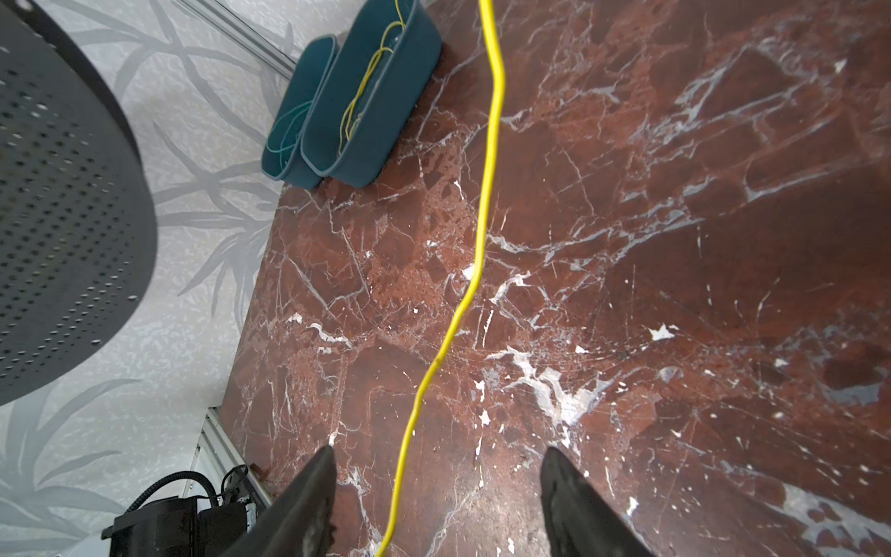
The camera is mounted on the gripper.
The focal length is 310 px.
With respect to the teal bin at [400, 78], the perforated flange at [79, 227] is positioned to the left in the frame.
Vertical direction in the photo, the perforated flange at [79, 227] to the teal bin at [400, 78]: up.
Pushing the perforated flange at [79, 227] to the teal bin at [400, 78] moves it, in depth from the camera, farther
